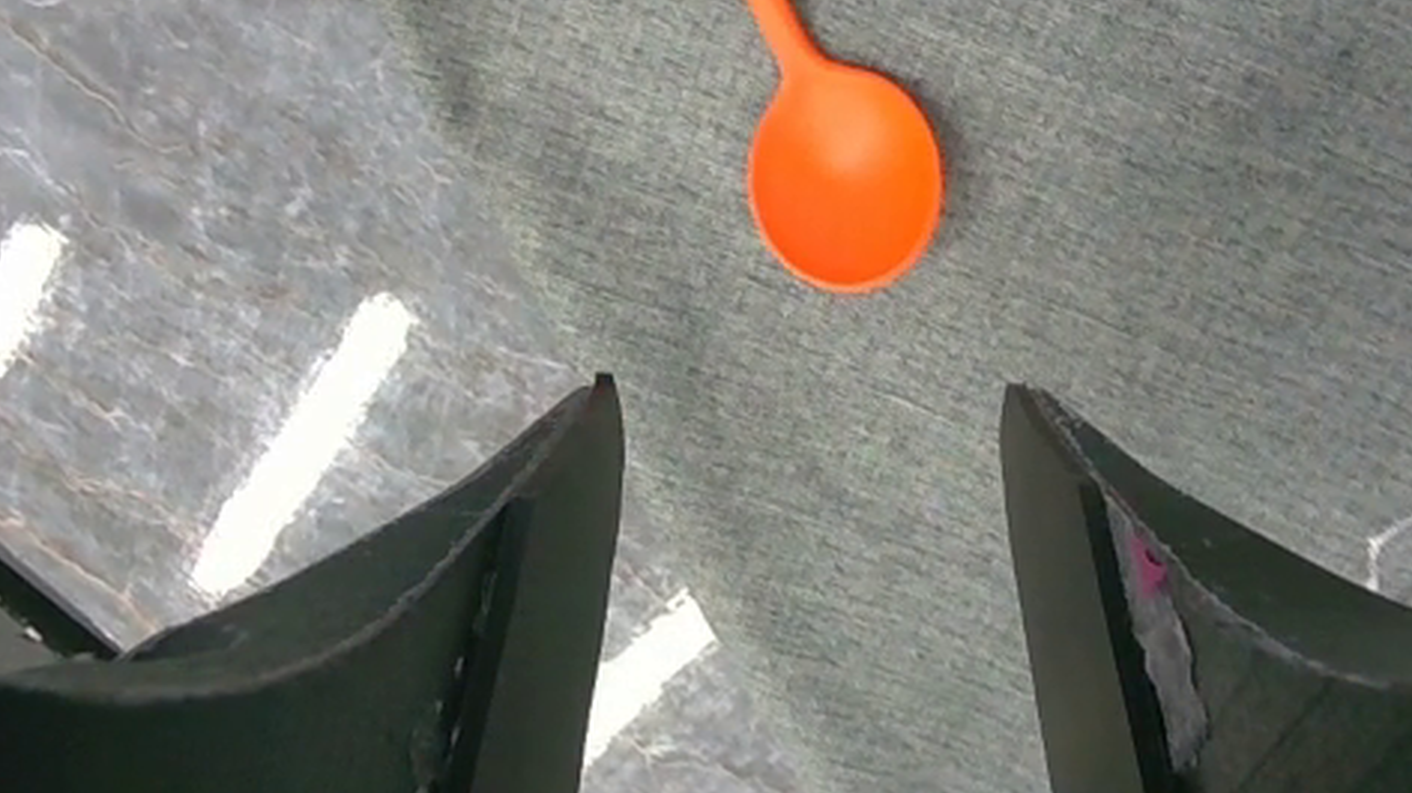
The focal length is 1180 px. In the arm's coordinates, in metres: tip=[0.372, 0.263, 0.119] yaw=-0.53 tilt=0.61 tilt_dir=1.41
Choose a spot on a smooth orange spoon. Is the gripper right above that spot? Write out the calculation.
Smooth orange spoon: pixel (842, 169)
Going straight down, the gripper lands at: (925, 228)
Offset right in the image ≈ -0.017 m
Offset up in the image ≈ 0.010 m
Image right, in the arm's axes = (cos(yaw), sin(yaw)) = (cos(-0.53), sin(-0.53)) = (0.863, -0.506)
Image up, in the arm's axes = (-sin(yaw), cos(yaw)) = (0.506, 0.863)
Move = offset right × image right + offset up × image up = -0.017 × (0.863, -0.506) + 0.010 × (0.506, 0.863) = (-0.010, 0.017) m
New position = tip + move = (0.372, 0.263) + (-0.010, 0.017) = (0.362, 0.280) m
Distance to move = √((-0.010)² + 0.017²) = 0.01972 m
Lined up (within 0.02 m)? 0.01972 < 0.02, so yes
